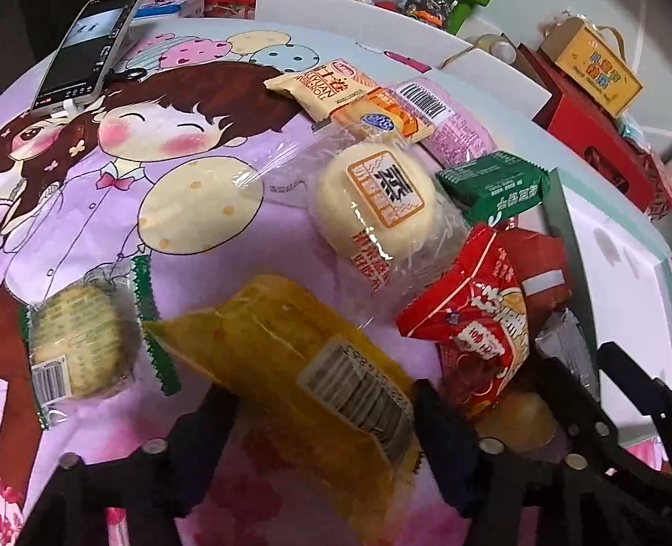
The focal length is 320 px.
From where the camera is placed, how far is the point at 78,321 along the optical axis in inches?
3.78

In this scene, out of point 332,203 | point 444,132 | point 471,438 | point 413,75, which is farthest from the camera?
point 413,75

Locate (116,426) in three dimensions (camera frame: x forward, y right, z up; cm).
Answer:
(9.7, -9.3, -6.3)

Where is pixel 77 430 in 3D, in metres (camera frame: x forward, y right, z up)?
(0.090, -0.114, -0.066)

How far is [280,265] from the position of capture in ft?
0.48

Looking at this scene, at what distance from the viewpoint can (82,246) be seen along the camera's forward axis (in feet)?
0.41

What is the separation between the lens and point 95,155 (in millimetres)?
145

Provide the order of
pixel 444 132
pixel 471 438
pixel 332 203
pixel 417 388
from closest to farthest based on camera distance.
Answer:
1. pixel 471 438
2. pixel 417 388
3. pixel 332 203
4. pixel 444 132

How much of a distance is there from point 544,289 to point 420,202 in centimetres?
8.3

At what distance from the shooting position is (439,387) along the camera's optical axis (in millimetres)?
140

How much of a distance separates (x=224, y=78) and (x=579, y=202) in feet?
1.10

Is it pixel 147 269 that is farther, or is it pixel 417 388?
pixel 147 269

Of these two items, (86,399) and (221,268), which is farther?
(221,268)

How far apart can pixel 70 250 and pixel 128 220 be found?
3.8 cm

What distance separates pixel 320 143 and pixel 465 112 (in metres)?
0.14

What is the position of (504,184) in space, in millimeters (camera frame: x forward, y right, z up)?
(157, 95, 52)

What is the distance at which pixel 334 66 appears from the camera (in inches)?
7.20

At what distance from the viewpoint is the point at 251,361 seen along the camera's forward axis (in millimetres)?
88

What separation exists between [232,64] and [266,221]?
6.76 inches

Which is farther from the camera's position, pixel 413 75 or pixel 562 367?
pixel 413 75

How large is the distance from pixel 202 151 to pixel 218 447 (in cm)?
15.5

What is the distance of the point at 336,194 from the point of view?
122 mm

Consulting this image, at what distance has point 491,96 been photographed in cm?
31.0
